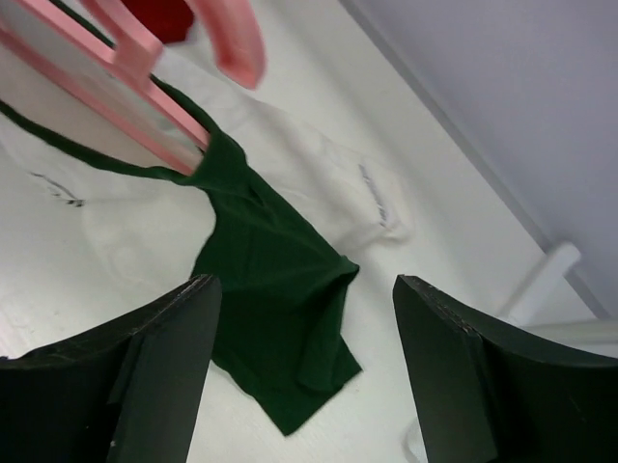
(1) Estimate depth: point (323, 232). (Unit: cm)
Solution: 48.8 cm or so.
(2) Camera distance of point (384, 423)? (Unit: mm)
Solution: I'd say 443 mm.
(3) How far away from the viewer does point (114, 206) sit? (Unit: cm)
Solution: I'd say 43.2 cm.
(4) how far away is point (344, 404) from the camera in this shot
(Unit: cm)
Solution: Approximately 43.8 cm.
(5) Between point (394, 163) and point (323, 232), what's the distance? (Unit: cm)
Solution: Best guess: 15.1 cm.
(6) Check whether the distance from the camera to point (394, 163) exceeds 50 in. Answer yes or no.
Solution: No
